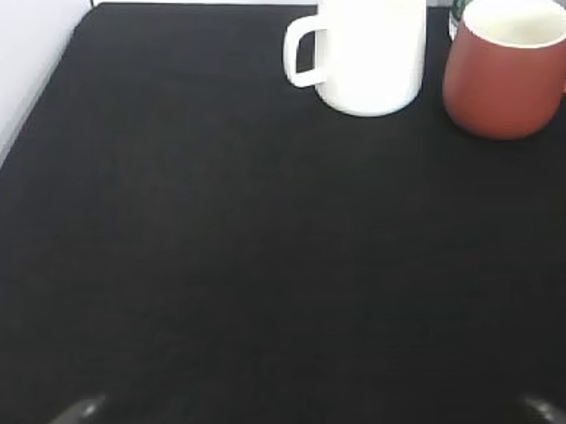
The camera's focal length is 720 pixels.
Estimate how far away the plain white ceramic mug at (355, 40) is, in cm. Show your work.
Physical size ~ 10.9 cm
Opposite edges: (285, 40), (423, 40)
Size in the image = 423 - 285 = 138 px
Distance = focal length * physical size / size in the image = 720 * 10.9 / 138 = 56.9 cm
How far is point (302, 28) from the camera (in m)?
0.559
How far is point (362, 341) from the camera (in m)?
0.409
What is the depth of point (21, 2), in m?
0.594
